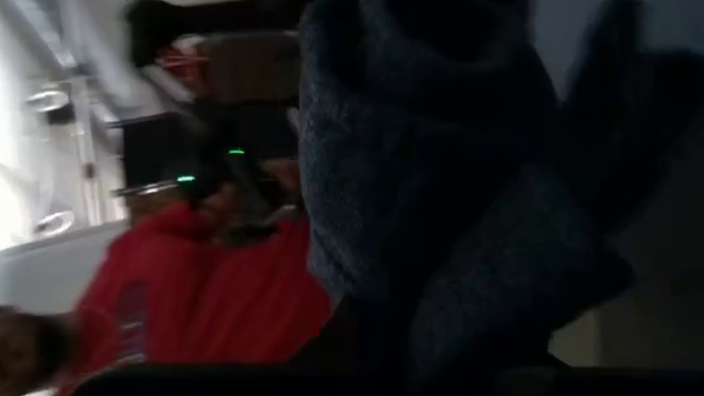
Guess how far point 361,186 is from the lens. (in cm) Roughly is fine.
10 cm

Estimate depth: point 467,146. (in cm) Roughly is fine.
9 cm

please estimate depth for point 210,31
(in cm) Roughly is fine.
76 cm

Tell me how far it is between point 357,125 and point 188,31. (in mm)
782 mm

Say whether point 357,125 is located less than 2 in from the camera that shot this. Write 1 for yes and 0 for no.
0

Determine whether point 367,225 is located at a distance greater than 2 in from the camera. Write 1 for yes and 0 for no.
1

